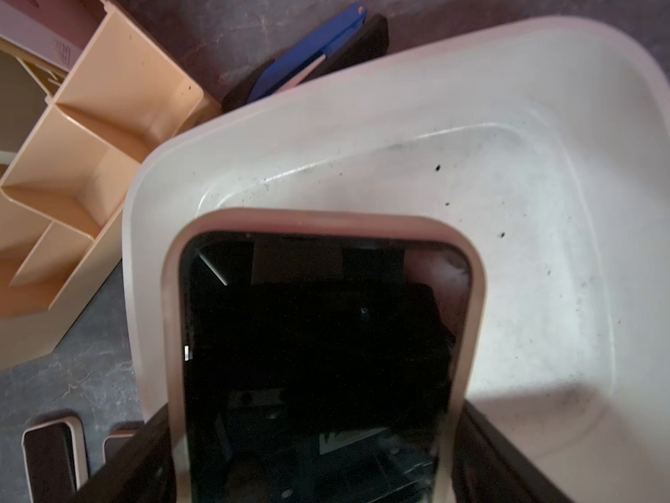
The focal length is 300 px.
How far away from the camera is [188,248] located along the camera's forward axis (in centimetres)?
7.4

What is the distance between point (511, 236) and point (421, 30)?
179mm

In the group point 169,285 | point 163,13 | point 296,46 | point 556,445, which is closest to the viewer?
point 169,285

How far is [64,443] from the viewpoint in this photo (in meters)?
0.320

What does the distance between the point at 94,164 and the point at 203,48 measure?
0.503 feet

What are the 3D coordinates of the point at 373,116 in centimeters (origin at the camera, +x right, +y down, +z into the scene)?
(3.0, -10.1, 24.6)

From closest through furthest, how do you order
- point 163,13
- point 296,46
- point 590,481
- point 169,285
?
point 169,285 → point 590,481 → point 296,46 → point 163,13

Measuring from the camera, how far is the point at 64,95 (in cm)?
21.8

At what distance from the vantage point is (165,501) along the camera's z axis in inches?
3.20

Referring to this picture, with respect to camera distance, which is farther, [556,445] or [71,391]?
[71,391]

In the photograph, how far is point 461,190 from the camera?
0.260 m

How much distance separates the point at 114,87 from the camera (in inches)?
9.61

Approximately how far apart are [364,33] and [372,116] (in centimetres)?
6.3

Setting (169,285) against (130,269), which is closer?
(169,285)

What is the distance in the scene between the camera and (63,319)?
0.299 metres

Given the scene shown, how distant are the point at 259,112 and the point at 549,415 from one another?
30.2 cm

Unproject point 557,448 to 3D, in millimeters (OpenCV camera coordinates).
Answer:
(155, 129, 228)

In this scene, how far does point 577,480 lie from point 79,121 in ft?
1.397

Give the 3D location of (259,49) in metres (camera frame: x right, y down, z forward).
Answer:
(-0.075, -0.183, 0.289)

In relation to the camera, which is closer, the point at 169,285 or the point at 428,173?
the point at 169,285

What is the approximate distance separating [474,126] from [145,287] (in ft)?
0.957

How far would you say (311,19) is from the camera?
28.1cm

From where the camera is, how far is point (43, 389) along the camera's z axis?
32.9 cm
